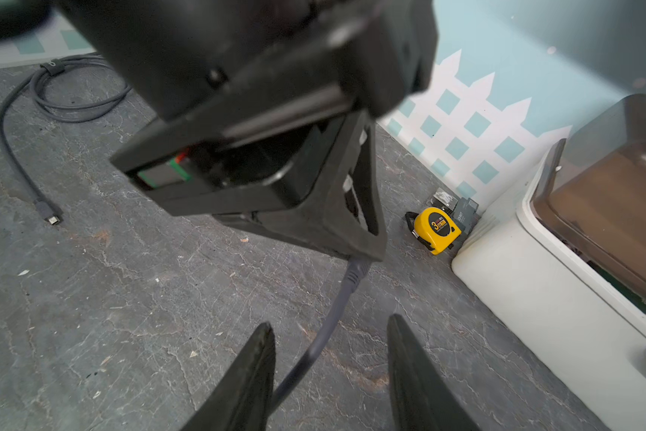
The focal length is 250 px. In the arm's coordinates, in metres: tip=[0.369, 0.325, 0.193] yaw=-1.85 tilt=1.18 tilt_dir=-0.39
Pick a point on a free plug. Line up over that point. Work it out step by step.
Free plug: at (49, 214)
Where the gripper would land: (275, 392)
Gap right in the image ≈ -0.245 m
Gap up in the image ≈ 0.124 m
Image right, in the arm's axes = (cos(yaw), sin(yaw)) = (cos(-1.85), sin(-1.85)) = (-0.276, -0.961)
Image up, in the arm's axes = (-sin(yaw), cos(yaw)) = (0.961, -0.276)
Move = gap right × image right + gap up × image up = -0.245 × (-0.276, -0.961) + 0.124 × (0.961, -0.276) = (0.187, 0.201) m
Goal = tip + move = (0.369, 0.325) + (0.187, 0.201) = (0.556, 0.526) m
Distance to move = √(0.187² + 0.201²) = 0.275 m
Already lined up (within 0.02 m)? 0.275 ≥ 0.02, so no
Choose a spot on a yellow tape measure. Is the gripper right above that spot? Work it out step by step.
Yellow tape measure: at (436, 230)
Where the gripper would land: (275, 392)
Gap right in the image ≈ 0.191 m
Gap up in the image ≈ 0.172 m
Image right, in the arm's axes = (cos(yaw), sin(yaw)) = (cos(-1.85), sin(-1.85)) = (-0.276, -0.961)
Image up, in the arm's axes = (-sin(yaw), cos(yaw)) = (0.961, -0.276)
Move = gap right × image right + gap up × image up = 0.191 × (-0.276, -0.961) + 0.172 × (0.961, -0.276) = (0.113, -0.231) m
Goal = tip + move = (0.369, 0.325) + (0.113, -0.231) = (0.482, 0.094) m
Distance to move = √(0.113² + (-0.231)²) = 0.257 m
Lined up (within 0.02 m)? 0.257 ≥ 0.02, so no
